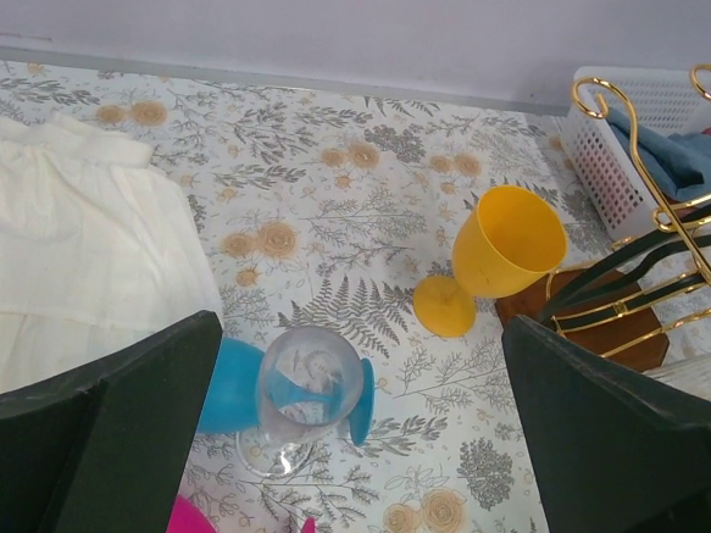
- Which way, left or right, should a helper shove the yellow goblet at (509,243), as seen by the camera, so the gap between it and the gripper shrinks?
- left
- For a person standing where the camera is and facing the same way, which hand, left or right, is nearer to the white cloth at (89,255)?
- left
